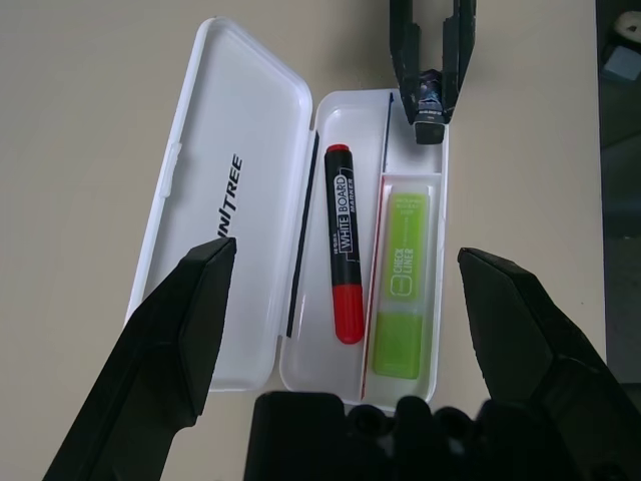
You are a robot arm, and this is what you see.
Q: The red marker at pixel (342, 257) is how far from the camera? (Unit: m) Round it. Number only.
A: 0.23
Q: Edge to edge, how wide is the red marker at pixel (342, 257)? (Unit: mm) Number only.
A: 17
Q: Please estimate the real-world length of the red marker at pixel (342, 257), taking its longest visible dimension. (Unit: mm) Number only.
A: 125
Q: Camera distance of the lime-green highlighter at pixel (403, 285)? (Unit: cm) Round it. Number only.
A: 22
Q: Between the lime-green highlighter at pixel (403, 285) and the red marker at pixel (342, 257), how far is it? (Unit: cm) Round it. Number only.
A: 4
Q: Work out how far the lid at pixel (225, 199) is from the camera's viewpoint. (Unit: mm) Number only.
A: 220
